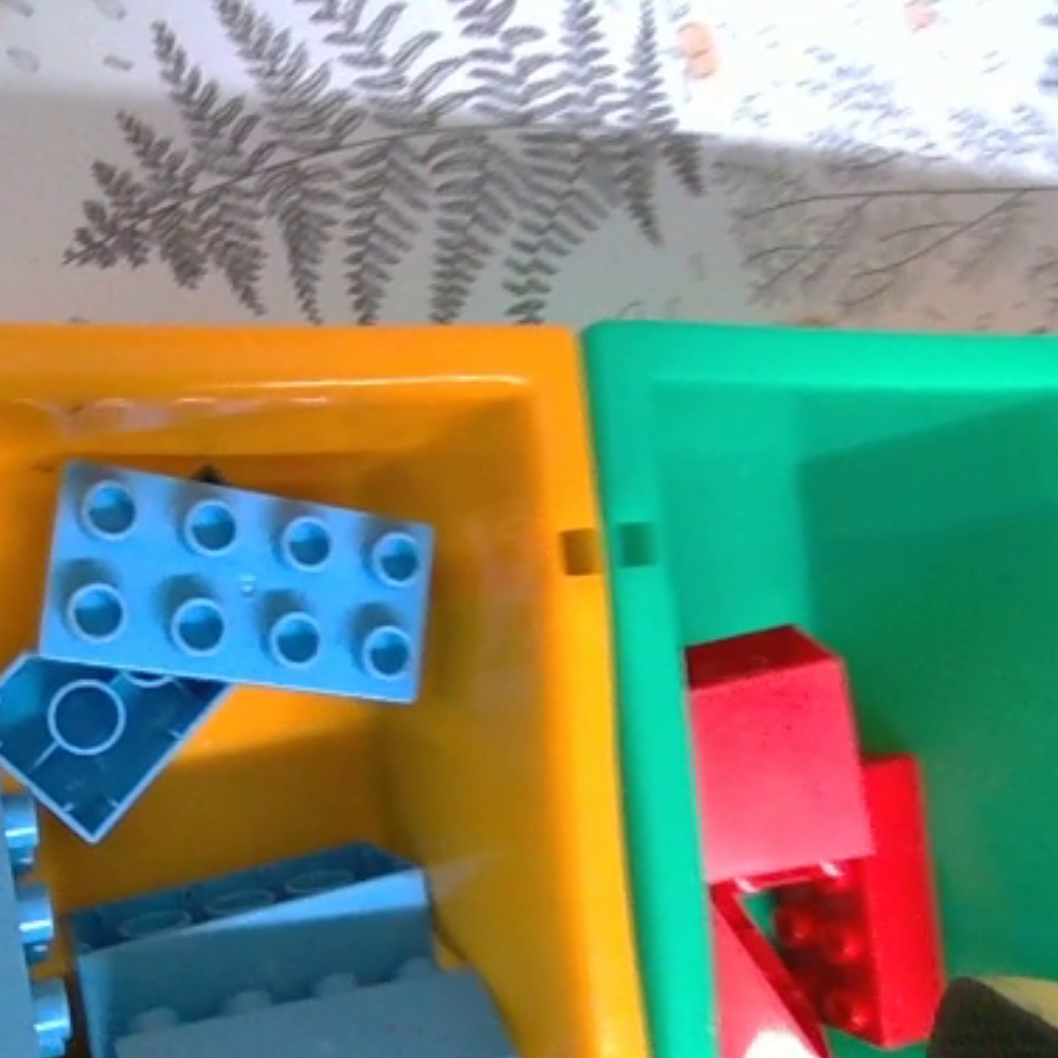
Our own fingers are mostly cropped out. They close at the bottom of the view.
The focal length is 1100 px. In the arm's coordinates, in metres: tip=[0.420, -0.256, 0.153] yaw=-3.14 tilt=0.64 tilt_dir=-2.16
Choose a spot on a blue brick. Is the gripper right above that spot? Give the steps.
Blue brick: at (206, 579)
Going straight down, the gripper lands at: (135, 856)
Error right in the image ≈ 0.003 m
Error up in the image ≈ 0.050 m
Image right, in the arm's axes = (cos(yaw), sin(yaw)) = (cos(-3.14), sin(-3.14)) = (-1.000, -0.002)
Image up, in the arm's axes = (-sin(yaw), cos(yaw)) = (0.002, -1.000)
Move = error right × image right + error up × image up = 0.003 × (-1.000, -0.002) + 0.050 × (0.002, -1.000) = (-0.003, -0.050) m
Goal = tip + move = (0.420, -0.256) + (-0.003, -0.050) = (0.417, -0.306) m
Distance to move = √((-0.003)² + (-0.050)²) = 0.050 m
Lined up (within 0.02 m)? 0.050 ≥ 0.02, so no
